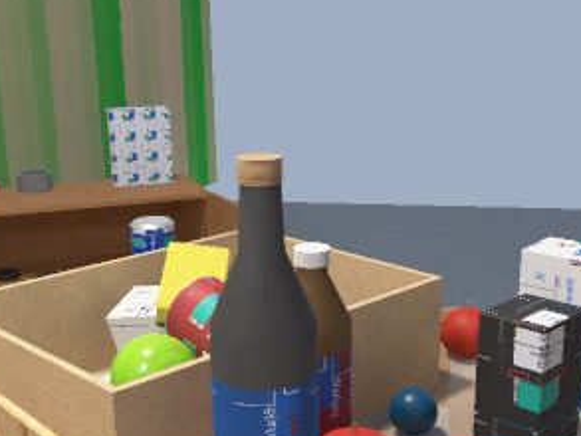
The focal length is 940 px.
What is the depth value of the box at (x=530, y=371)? 31.5 in
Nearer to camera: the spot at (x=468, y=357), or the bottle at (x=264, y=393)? the bottle at (x=264, y=393)
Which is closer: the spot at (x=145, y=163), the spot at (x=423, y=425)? the spot at (x=423, y=425)
